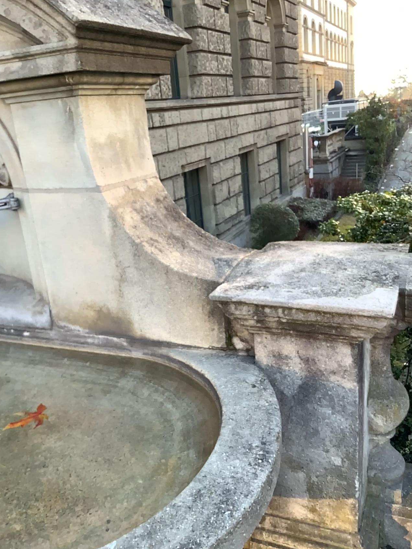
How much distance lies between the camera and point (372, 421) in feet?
5.89

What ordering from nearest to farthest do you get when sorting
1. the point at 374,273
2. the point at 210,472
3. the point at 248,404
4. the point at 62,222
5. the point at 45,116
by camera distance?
1. the point at 210,472
2. the point at 248,404
3. the point at 374,273
4. the point at 45,116
5. the point at 62,222

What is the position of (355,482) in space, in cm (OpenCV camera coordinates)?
(50, 70, 174)

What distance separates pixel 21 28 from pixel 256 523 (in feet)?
5.41

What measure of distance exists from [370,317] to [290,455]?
2.03 feet

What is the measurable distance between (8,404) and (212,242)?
1.18m

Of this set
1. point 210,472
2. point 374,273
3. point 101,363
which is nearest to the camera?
point 210,472

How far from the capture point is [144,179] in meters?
2.00

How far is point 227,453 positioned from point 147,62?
1323mm

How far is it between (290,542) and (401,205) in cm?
159

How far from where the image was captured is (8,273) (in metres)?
2.26

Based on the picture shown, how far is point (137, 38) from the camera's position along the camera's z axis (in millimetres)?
1699

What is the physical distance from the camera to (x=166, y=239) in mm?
1879

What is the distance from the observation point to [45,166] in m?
1.82

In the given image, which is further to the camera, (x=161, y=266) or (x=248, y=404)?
(x=161, y=266)

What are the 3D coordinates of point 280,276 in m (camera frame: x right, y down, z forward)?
(0.23, 0.01, 1.63)

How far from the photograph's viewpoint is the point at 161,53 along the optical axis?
1864 mm

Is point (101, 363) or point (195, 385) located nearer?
point (195, 385)

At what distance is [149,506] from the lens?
1.12 m

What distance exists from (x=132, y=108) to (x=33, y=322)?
3.04 ft

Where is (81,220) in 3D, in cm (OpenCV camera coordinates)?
(-44, -19, 183)

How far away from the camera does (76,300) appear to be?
6.47 ft

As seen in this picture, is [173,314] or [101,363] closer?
[173,314]
